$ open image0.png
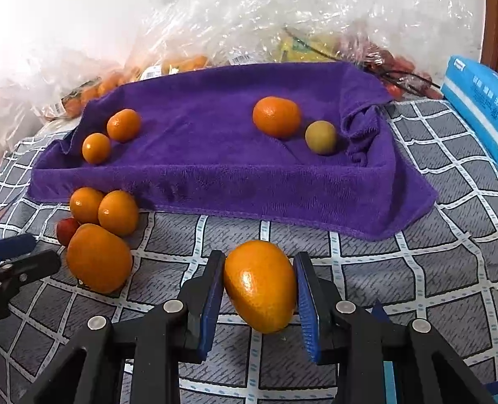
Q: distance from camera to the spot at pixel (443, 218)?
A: 5.4in
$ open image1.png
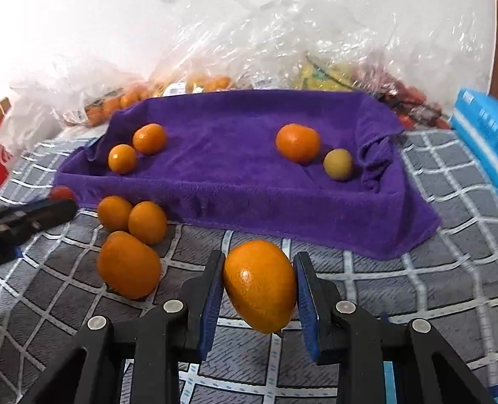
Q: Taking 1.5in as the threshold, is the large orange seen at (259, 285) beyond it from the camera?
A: yes
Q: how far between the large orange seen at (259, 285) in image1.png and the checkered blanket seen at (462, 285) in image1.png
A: 5.1in
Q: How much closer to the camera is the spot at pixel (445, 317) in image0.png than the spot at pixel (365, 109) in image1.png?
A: 6.5in
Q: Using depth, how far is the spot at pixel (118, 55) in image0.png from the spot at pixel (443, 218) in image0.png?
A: 23.7in
